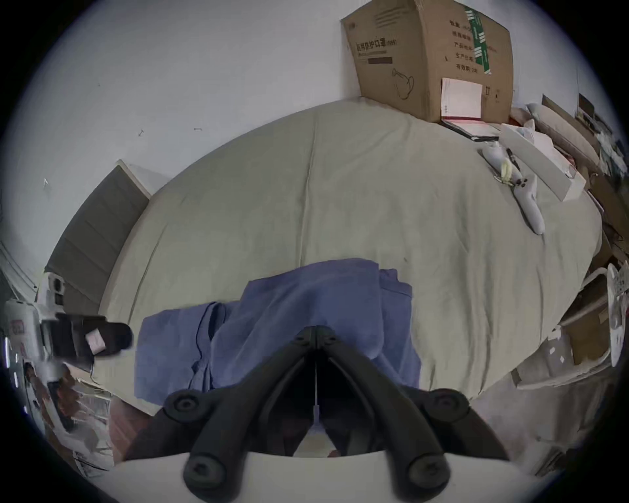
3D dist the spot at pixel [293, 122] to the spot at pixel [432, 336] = 86.5 cm
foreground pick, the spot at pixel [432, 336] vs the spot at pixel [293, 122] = The spot at pixel [432, 336]
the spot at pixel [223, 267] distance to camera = 28.7 cm
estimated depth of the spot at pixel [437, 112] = 39.9 cm
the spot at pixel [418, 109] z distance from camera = 44.6 cm
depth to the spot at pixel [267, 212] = 33.5 cm
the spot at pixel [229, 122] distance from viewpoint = 79.0 cm
